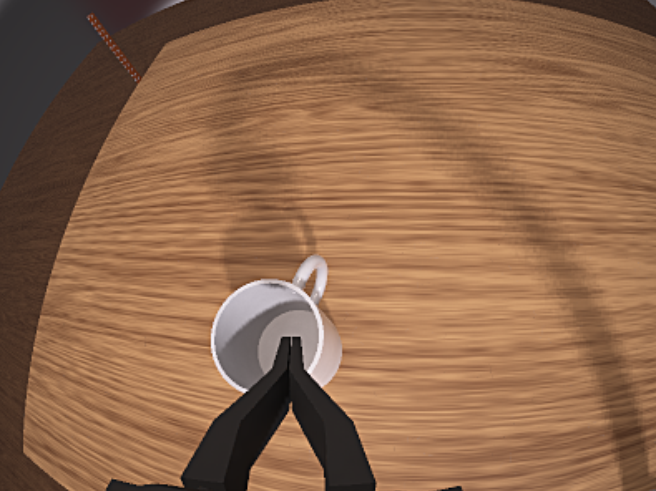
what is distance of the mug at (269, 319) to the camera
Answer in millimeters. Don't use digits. two hundred ninety-four millimetres
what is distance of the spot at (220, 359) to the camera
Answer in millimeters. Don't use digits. two hundred eleven millimetres
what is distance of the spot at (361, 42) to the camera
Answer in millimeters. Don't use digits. four hundred seventy-four millimetres
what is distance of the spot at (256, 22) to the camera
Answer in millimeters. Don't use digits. five hundred eighty-nine millimetres
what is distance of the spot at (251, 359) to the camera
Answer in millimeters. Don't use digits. two hundred seventy millimetres
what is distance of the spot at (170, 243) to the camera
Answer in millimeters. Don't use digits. three hundred sixty-nine millimetres
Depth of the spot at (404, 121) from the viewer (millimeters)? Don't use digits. three hundred seventy-eight millimetres
